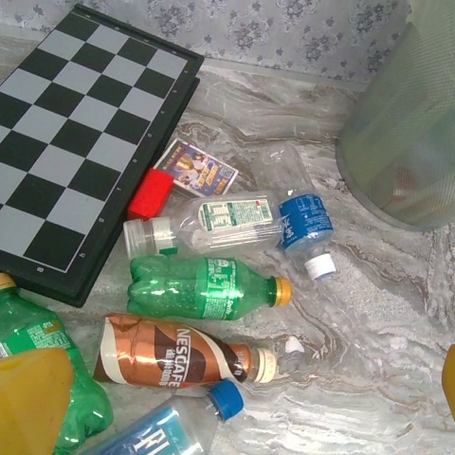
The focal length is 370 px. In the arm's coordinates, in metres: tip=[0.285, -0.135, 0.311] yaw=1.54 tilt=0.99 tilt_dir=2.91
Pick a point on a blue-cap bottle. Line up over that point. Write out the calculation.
Blue-cap bottle: at (171, 431)
Where the gripper would land: (167, 416)
Gap right in the picture ≈ 0.003 m
Gap up in the picture ≈ -0.011 m
Picture right, in the arm's axes = (cos(yaw), sin(yaw)) = (cos(1.54), sin(1.54)) = (0.031, 1.000)
Picture up, in the arm's axes = (-sin(yaw), cos(yaw)) = (-1.000, 0.031)
Move = gap right * picture right + gap up * picture up = 0.003 * (0.031, 1.000) + (-0.011) * (-1.000, 0.031) = (0.011, 0.003) m
Goal = tip + move = (0.285, -0.135) + (0.011, 0.003) = (0.296, -0.132) m
Distance to move = sqrt(0.011^2 + 0.003^2) = 0.011 m
Lined up before moving (within 0.02 m)? 0.011 < 0.02, so yes
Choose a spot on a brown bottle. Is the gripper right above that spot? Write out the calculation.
Brown bottle: at (171, 352)
Where the gripper would land: (167, 416)
Gap right in the picture ≈ -0.003 m
Gap up in the picture ≈ 0.048 m
Picture right, in the arm's axes = (cos(yaw), sin(yaw)) = (cos(1.54), sin(1.54)) = (0.031, 1.000)
Picture up, in the arm's axes = (-sin(yaw), cos(yaw)) = (-1.000, 0.031)
Move = gap right * picture right + gap up * picture up = -0.003 * (0.031, 1.000) + 0.048 * (-1.000, 0.031) = (-0.048, -0.002) m
Goal = tip + move = (0.285, -0.135) + (-0.048, -0.002) = (0.237, -0.137) m
Distance to move = sqrt((-0.048)^2 + (-0.002)^2) = 0.048 m
Lined up (within 0.02 m)? 0.048 >= 0.02, so no
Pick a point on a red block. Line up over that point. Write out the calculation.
Red block: at (152, 194)
Where the gripper would land: (167, 416)
Gap right in the picture ≈ -0.040 m
Gap up in the picture ≈ 0.216 m
Picture right, in the arm's axes = (cos(yaw), sin(yaw)) = (cos(1.54), sin(1.54)) = (0.031, 1.000)
Picture up, in the arm's axes = (-sin(yaw), cos(yaw)) = (-1.000, 0.031)
Move = gap right * picture right + gap up * picture up = -0.040 * (0.031, 1.000) + 0.216 * (-1.000, 0.031) = (-0.217, -0.033) m
Goal = tip + move = (0.285, -0.135) + (-0.217, -0.033) = (0.068, -0.168) m
Distance to move = sqrt((-0.217)^2 + (-0.033)^2) = 0.219 m
Lined up before moving (within 0.02 m)? 0.219 >= 0.02, so no
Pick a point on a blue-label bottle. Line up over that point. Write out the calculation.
Blue-label bottle: at (304, 228)
Where the gripper would land: (167, 416)
Gap right in the picture ≈ 0.124 m
Gap up in the picture ≈ 0.184 m
Picture right, in the arm's axes = (cos(yaw), sin(yaw)) = (cos(1.54), sin(1.54)) = (0.031, 1.000)
Picture up, in the arm's axes = (-sin(yaw), cos(yaw)) = (-1.000, 0.031)
Move = gap right * picture right + gap up * picture up = 0.124 * (0.031, 1.000) + 0.184 * (-1.000, 0.031) = (-0.180, 0.130) m
Goal = tip + move = (0.285, -0.135) + (-0.180, 0.130) = (0.105, -0.005) m
Distance to move = sqrt((-0.180)^2 + 0.130^2) = 0.222 m
Lined up before moving (within 0.02 m)? 0.222 >= 0.02, so no
